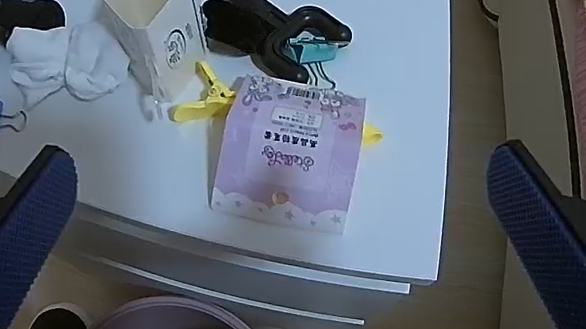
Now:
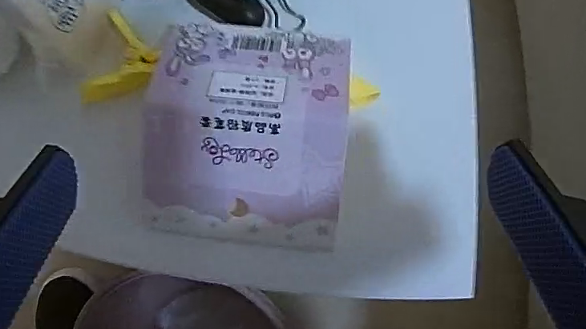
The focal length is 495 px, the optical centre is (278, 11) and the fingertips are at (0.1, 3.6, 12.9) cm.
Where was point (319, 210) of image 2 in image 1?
[336, 203]
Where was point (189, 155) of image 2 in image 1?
[253, 157]
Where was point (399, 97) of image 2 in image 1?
[396, 139]
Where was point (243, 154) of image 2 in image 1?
[290, 160]
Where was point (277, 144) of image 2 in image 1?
[313, 154]
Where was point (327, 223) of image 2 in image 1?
[340, 214]
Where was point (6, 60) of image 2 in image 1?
[114, 82]
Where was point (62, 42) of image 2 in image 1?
[167, 75]
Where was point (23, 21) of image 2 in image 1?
[150, 54]
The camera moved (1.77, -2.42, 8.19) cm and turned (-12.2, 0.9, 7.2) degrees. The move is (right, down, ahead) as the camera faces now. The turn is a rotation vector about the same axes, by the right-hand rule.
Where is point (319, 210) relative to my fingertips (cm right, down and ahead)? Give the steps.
Same point in image 1: (336, 203)
Lens distortion: large, but it has little effect on this depth
Without the rotation = (336, 203) rotated by (12.2, -0.9, -7.2) degrees = (341, 82)
Shift in y = 82 − 210 = -128 px
Pixels from centre = 82 − 11 = 71 px
Depth = (focal length × move down − pixels from centre × move ahead) ÷ shift = (495 × (-2.42) − 71 × 8.19) ÷ (-128) = (-1197.9 − 581.49) ÷ (-128) = -1779.39 ÷ (-128) = 13.9 cm
Right of the camera ≈ 1.2 cm
Down from the camera ≈ 6.0 cm
From the fingertips = (right, down, depth) − fingertips = (1.2, 6.0, 13.9) − (0.1, 3.6, 12.9) = (1.1, 2.4, 1.0) cm
Between the fingers? no
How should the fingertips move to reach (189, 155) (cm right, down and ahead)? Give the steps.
Same point in image 1: (253, 157)
Lens distortion: small
Without the rotation = (253, 157) rotated by (12.2, -0.9, -7.2) degrees = (258, 50)
Shift in y = 50 − 155 = -105 px
Pixels from centre = 50 − 11 = 39 px
Depth = (focal length × move down − pixels from centre × move ahead) ÷ shift = (495 × (-2.42) − 39 × 8.19) ÷ (-105) = (-1197.9 − 319.41) ÷ (-105) = -1517.31 ÷ (-105) = 14.5 cm
Right of the camera ≈ -2.7 cm
Down from the camera ≈ 4.4 cm
From the fingertips = (right, down, depth) − fingertips = (-2.7, 4.4, 14.5) − (0.1, 3.6, 12.9) = (-2.8, 0.8, 1.6) cm
Between the fingers? maybe
